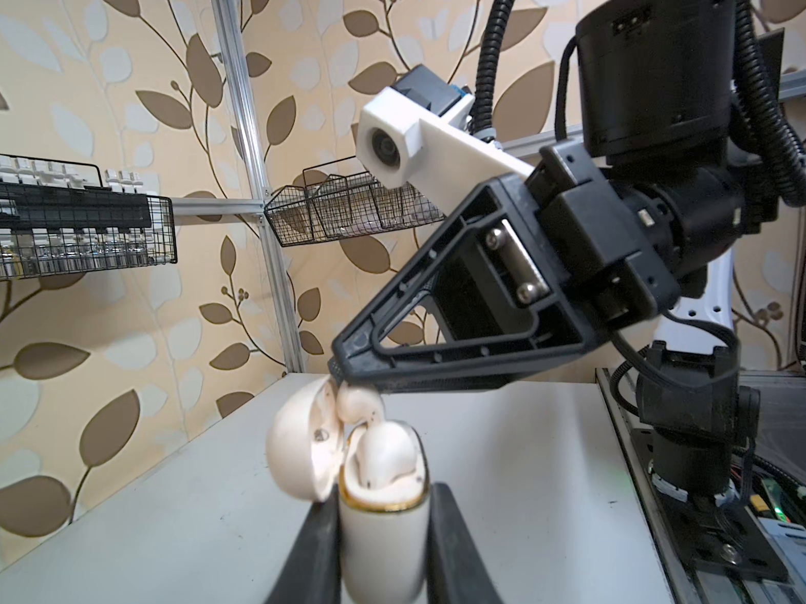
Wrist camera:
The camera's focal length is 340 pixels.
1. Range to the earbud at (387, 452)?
7.9 centimetres
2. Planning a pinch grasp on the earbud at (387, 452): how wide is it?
1.4 centimetres
